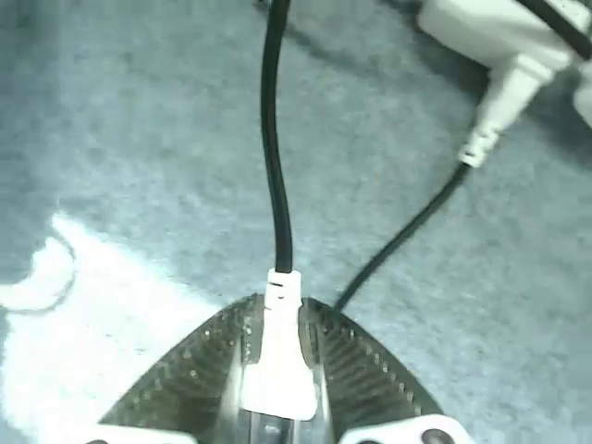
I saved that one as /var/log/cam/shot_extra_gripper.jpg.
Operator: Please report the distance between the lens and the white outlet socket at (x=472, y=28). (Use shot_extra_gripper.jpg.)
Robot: 5.4 inches
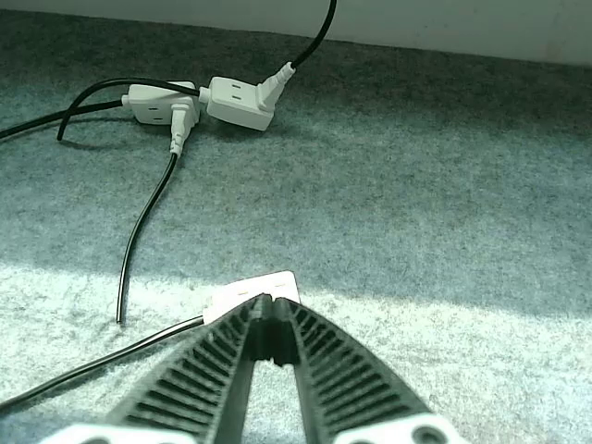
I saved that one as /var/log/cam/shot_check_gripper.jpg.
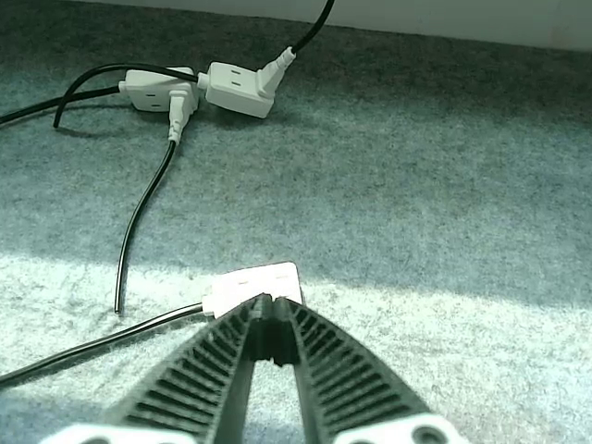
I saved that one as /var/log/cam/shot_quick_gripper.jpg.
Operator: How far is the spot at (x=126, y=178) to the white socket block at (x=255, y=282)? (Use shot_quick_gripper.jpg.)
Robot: 5.0 inches
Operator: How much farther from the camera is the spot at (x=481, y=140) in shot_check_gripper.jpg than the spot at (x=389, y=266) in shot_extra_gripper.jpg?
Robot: 7.3 inches
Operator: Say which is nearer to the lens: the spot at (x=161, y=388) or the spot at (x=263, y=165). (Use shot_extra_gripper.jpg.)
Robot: the spot at (x=161, y=388)
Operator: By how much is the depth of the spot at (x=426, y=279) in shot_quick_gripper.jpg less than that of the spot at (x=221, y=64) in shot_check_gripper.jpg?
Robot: 4.2 inches
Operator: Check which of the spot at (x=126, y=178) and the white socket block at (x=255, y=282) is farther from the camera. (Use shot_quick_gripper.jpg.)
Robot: the spot at (x=126, y=178)
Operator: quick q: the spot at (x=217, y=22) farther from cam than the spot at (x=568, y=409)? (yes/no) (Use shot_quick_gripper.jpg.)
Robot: yes
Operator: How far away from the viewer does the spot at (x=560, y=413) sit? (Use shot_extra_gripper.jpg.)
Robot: 6.7 inches
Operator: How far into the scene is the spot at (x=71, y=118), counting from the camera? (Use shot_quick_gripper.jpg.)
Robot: 12.6 inches
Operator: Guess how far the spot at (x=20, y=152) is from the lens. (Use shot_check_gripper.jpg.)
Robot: 12.3 inches
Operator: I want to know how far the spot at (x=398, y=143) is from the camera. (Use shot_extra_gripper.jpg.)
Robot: 6.3 inches
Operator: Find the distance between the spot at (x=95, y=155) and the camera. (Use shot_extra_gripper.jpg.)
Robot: 6.0 inches
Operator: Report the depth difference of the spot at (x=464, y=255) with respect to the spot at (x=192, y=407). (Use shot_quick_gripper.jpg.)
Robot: 7.9 inches
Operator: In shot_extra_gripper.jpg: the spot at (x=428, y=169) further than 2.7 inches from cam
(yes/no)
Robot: yes
